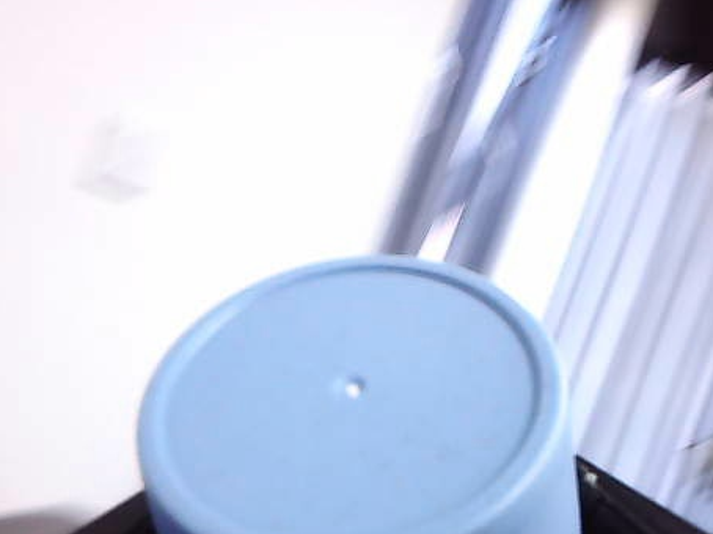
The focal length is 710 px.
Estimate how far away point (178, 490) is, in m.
0.084
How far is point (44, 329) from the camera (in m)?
0.804
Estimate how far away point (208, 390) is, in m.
0.094
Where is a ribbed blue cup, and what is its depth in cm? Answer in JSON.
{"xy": [355, 481], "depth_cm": 8.3}
